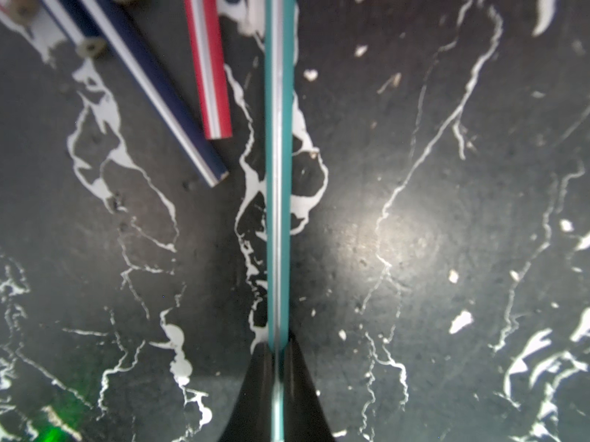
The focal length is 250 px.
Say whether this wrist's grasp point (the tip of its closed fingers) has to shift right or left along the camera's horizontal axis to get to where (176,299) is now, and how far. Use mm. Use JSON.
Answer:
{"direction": "left", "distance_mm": 35}

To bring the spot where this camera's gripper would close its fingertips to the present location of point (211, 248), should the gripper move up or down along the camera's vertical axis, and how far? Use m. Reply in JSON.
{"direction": "up", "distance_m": 0.041}

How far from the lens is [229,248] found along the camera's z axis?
78 mm

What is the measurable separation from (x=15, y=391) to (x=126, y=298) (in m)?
0.067

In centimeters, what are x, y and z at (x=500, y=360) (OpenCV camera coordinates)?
(8.0, 5.1, 10.3)

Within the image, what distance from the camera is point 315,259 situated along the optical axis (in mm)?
82

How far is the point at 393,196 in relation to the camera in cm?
7.6

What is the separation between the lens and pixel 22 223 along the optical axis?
7.0cm

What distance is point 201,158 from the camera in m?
0.063

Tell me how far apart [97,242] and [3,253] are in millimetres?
31

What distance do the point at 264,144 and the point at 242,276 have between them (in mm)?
41

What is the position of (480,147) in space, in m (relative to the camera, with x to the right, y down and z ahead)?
(0.052, -0.020, 0.073)

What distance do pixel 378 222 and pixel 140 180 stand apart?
7.2 centimetres

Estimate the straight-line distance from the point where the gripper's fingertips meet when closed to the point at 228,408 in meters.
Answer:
0.034

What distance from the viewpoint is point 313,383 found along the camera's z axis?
0.102m

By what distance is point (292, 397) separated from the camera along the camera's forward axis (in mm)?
69

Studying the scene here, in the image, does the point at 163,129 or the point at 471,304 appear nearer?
the point at 163,129

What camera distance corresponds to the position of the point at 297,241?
3.10 inches

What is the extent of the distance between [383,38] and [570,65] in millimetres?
49

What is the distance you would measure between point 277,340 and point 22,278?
87mm

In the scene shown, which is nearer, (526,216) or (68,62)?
(68,62)

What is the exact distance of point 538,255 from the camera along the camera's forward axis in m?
0.087

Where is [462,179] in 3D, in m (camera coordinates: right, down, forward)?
(0.049, -0.011, 0.076)

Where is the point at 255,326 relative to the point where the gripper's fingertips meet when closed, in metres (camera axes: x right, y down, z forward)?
(-0.008, -0.013, -0.007)

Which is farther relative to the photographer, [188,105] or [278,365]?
[278,365]
